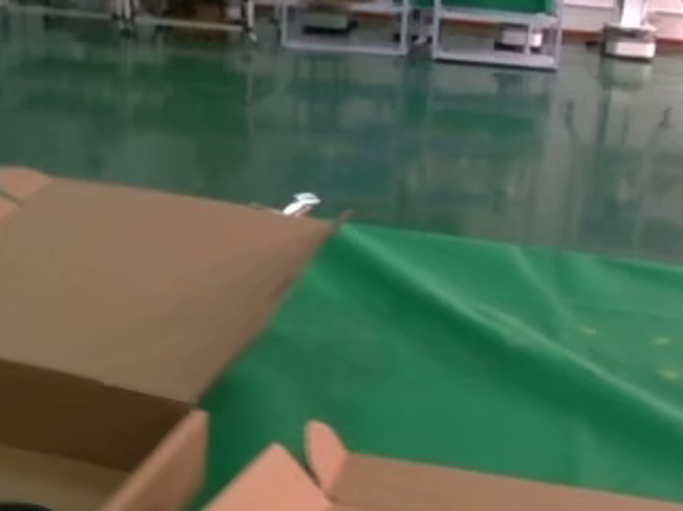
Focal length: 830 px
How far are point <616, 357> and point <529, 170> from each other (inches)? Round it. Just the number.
101
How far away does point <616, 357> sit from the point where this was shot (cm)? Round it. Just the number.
61
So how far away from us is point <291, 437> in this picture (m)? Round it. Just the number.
0.51
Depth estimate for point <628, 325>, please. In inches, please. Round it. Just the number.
26
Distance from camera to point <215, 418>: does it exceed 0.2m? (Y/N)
Y
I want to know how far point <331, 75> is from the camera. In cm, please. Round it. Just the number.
435
